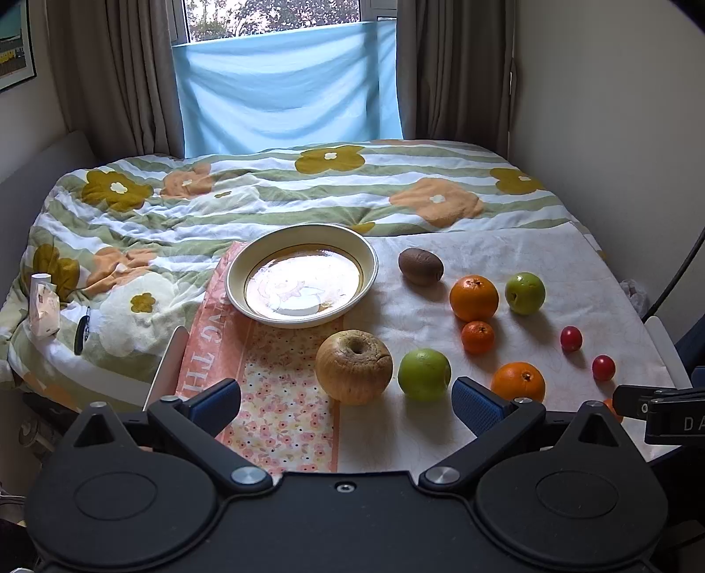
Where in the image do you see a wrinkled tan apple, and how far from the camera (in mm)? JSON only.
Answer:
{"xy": [353, 367], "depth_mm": 280}

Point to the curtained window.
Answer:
(286, 88)

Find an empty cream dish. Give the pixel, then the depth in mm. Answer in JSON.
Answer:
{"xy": [234, 282], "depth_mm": 417}

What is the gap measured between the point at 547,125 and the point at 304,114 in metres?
1.144

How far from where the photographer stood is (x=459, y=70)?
45.97 inches

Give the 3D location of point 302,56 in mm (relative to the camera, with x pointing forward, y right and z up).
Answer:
(1224, -204, 1195)

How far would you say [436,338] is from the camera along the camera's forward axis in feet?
1.207

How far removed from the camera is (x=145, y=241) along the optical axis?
910 millimetres

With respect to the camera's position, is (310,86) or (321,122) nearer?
(310,86)

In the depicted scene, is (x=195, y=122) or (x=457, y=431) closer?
(x=457, y=431)

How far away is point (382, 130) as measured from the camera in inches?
60.94

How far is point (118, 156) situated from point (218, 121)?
1.828ft

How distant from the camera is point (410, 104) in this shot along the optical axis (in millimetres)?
1339

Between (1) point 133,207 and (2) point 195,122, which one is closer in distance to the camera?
(1) point 133,207

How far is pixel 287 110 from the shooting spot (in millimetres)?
1411

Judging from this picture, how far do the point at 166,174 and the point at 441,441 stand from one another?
1441mm

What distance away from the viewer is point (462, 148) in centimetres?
126.9

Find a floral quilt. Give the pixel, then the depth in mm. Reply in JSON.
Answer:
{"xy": [264, 193], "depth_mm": 1020}

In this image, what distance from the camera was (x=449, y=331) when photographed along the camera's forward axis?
1.226 feet

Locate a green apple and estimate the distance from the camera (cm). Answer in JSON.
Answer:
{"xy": [424, 374], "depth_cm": 28.9}

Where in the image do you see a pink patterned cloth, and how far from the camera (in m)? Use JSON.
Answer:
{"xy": [281, 410], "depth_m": 0.317}

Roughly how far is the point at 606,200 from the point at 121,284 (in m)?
1.534

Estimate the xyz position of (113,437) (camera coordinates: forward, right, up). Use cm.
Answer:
(6.6, -6.2, -3.5)
